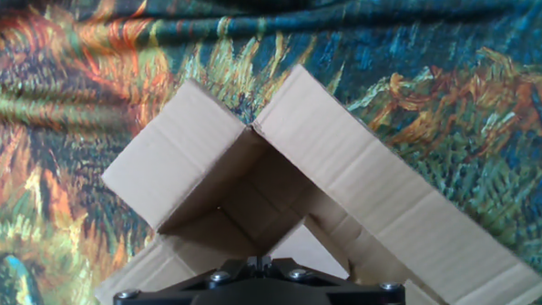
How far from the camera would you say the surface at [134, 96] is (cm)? About 45.2 cm from the camera.
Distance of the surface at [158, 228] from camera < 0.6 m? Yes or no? Yes.
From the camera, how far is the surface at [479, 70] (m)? The depth is 0.400 m.
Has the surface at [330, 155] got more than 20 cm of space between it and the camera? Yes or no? Yes.
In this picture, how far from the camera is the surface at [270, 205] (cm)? Its depth is about 42.3 cm.
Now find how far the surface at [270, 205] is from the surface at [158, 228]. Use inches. 5.7 in
